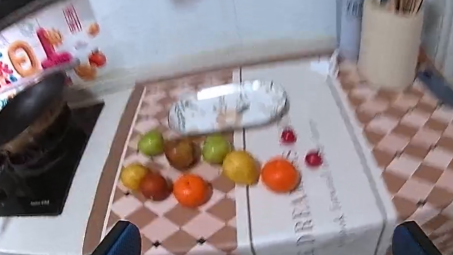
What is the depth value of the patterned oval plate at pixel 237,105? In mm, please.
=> 727mm
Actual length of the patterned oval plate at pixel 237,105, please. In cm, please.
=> 28.6cm
